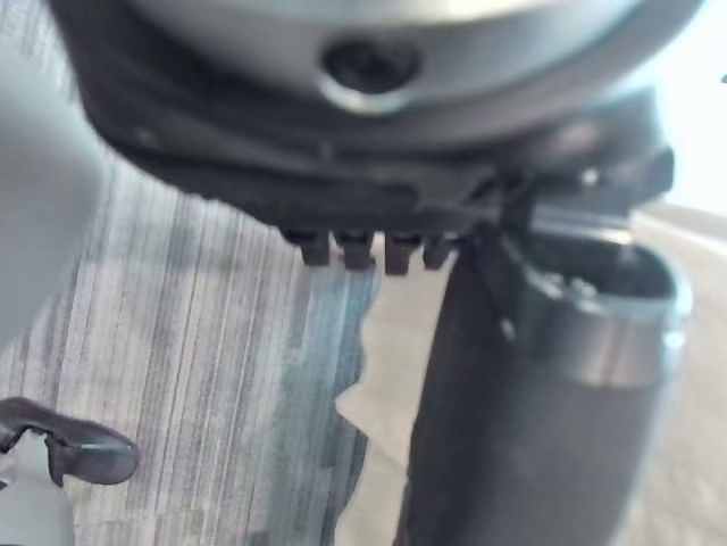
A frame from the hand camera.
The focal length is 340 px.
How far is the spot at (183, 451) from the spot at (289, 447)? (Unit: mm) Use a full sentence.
As the crow flies, the spot at (183, 451) to the spot at (289, 447) is 193 mm.
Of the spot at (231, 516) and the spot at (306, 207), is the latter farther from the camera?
No.
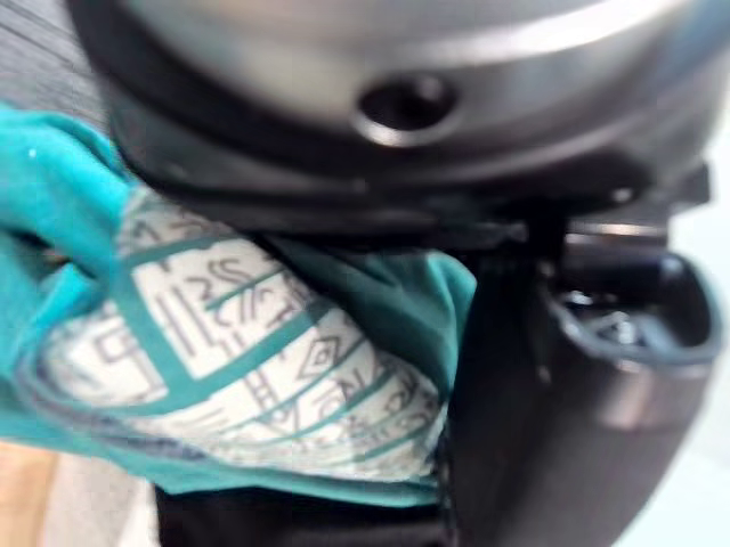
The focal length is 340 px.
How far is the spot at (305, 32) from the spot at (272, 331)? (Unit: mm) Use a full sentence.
As the crow flies, the spot at (305, 32) to the spot at (272, 331) is 49 mm.
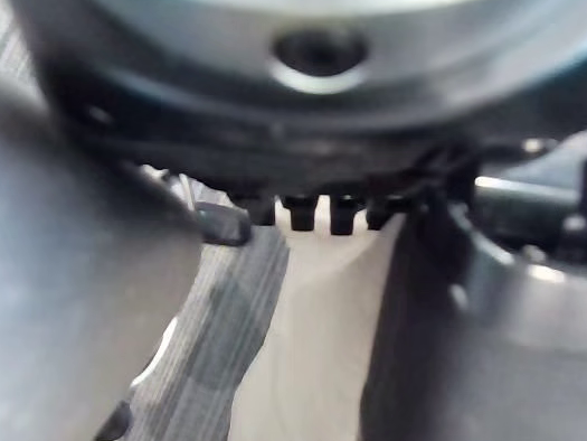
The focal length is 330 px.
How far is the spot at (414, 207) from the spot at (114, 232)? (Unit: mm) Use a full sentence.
As the crow flies, the spot at (414, 207) to the spot at (114, 232) is 60 mm.
